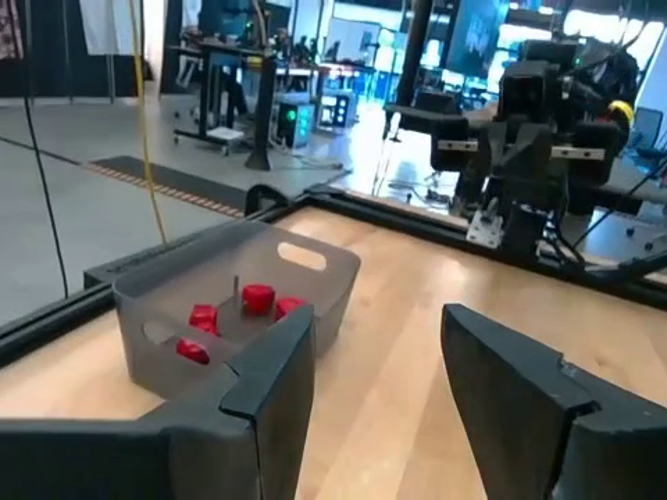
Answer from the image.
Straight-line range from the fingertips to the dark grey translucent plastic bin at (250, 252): 38.4 cm.
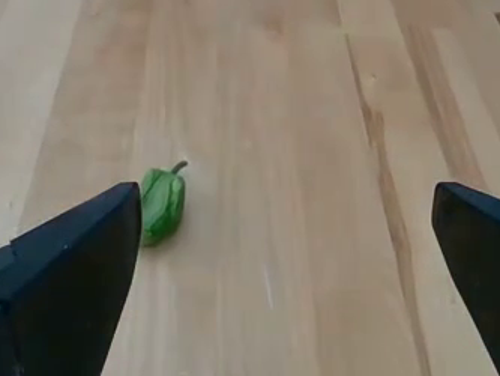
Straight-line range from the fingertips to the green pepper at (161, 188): 12.9 cm.
